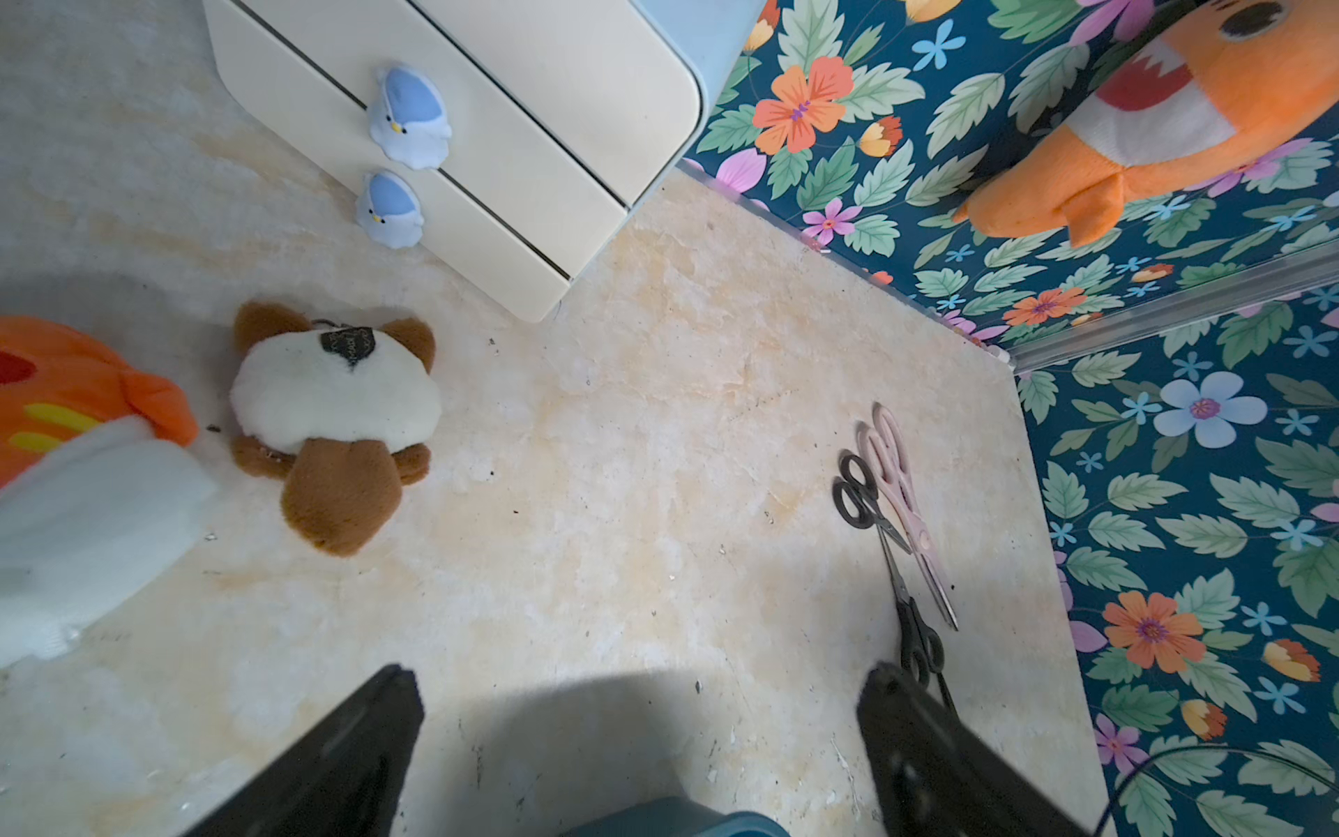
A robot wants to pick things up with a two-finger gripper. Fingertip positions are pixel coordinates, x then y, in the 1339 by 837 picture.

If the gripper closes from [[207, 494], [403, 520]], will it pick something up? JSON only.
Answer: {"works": true}

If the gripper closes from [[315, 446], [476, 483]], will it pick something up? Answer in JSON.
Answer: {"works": false, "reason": "finger_hits_object"}

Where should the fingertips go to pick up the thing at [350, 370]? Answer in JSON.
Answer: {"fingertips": [[203, 417], [446, 447]]}

